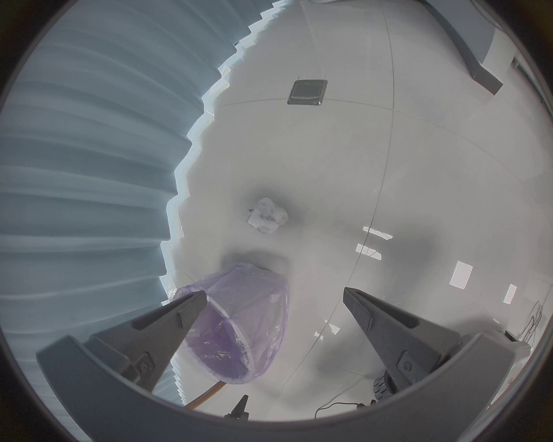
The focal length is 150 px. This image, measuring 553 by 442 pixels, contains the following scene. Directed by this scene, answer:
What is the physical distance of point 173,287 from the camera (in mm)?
682

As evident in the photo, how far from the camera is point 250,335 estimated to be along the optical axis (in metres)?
0.204

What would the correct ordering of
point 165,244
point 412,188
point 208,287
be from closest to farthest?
1. point 208,287
2. point 412,188
3. point 165,244

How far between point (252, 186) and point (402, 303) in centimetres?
56.1

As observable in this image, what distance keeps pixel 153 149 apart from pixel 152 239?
15.27 inches

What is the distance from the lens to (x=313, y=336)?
1.251 feet

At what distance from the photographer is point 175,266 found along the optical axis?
66.2 cm

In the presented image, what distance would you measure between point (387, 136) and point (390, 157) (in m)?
0.063

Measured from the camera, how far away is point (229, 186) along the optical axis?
514 mm

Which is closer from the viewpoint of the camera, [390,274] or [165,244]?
[390,274]

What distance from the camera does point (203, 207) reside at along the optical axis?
0.571 meters

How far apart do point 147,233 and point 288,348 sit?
0.719m

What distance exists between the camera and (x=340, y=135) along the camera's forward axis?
0.363m

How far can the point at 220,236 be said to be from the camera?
1.734ft

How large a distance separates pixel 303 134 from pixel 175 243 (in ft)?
2.441

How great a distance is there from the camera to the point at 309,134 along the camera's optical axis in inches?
15.74

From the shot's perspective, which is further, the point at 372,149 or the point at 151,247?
the point at 151,247

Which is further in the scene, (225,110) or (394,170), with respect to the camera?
(225,110)

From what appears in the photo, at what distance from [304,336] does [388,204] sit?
45.5 centimetres

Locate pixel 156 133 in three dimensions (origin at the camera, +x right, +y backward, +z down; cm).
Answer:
(-46.1, -42.2, -33.5)

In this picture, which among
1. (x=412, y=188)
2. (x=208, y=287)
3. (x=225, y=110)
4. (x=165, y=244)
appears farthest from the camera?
(x=165, y=244)

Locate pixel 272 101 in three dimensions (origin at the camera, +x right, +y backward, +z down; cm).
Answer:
(-1.6, -45.3, -43.1)

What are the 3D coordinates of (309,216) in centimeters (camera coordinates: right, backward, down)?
(8.9, -39.9, -1.1)
